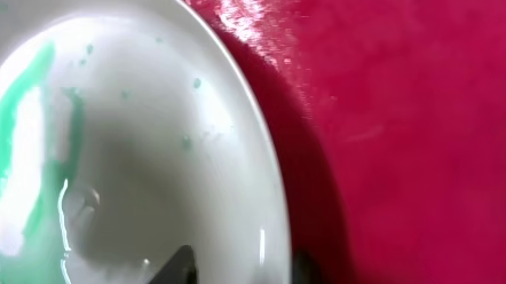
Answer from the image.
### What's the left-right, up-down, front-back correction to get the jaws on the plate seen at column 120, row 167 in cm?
left by 4.3, up by 0.4, forward by 4.0

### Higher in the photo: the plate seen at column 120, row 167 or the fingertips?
the plate seen at column 120, row 167

